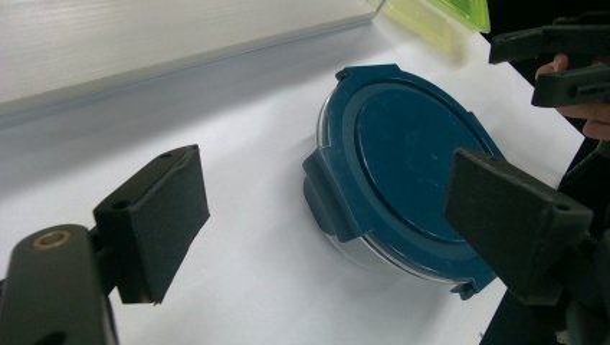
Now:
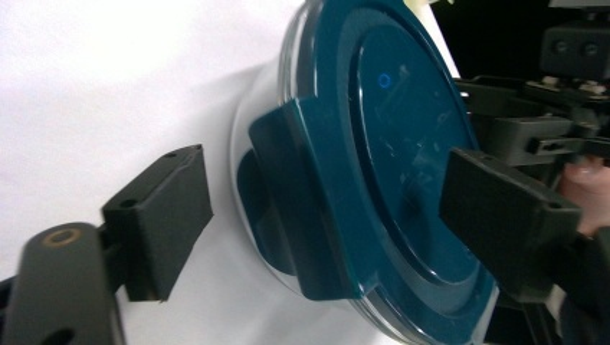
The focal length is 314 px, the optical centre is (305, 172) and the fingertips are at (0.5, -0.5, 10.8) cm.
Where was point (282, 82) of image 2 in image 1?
[318, 140]
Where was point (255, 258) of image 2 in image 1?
[324, 240]
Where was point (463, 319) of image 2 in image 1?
[462, 264]
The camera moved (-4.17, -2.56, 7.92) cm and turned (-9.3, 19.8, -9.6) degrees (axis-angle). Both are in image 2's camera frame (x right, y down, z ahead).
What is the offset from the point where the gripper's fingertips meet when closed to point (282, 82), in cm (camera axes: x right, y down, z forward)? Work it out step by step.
Match in image 1: (318, 140)
Lens distortion: small
Corrected for the turn = (318, 140) rotated by (9.3, -19.8, 9.6) degrees = (216, 77)
Parallax in x = 216 − 282 = -66 px
Pixels from centre = 216 − 305 = -89 px
Depth = (focal length × move right − pixels from centre × move ahead) ÷ parallax = (314 × (-4.17) − (-89) × 7.92) ÷ (-66) = (-1309.38 − (-704.88)) ÷ (-66) = -604.5 ÷ (-66) = 9.2 cm
Right of the camera = (x − centre x) × depth ÷ focal length = (282 − 305) × 9.2 ÷ 314 = -0.7 cm
Down from the camera = (y − centre y) × depth ÷ focal length = (82 − 172) × 9.2 ÷ 314 = -2.6 cm
From the fingertips = (right, down, depth) − fingertips = (-0.7, -2.6, 9.2) − (0.5, -0.5, 10.8) = (-1.2, -2.1, -1.6) cm
Between the fingers? no
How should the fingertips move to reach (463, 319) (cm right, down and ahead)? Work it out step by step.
Match in image 1: (462, 264)
Lens distortion: small
Corrected for the turn = (462, 264) rotated by (9.3, -19.8, 9.6) degrees = (329, 218)
Parallax in x = 329 − 463 = -134 px
Pixels from centre = 329 − 305 = 24 px
Depth = (focal length × move right − pixels from centre × move ahead) ÷ parallax = (314 × (-4.17) − 24 × 7.92) ÷ (-134) = (-1309.38 − 190.08) ÷ (-134) = -1499.46 ÷ (-134) = 11.2 cm
Right of the camera = (x − centre x) × depth ÷ focal length = (463 − 305) × 11.2 ÷ 314 = 5.6 cm
Down from the camera = (y − centre y) × depth ÷ focal length = (319 − 172) × 11.2 ÷ 314 = 5.2 cm
From the fingertips = (right, down, depth) − fingertips = (5.6, 5.2, 11.2) − (0.5, -0.5, 10.8) = (5.1, 5.7, 0.4) cm
Between the fingers? no
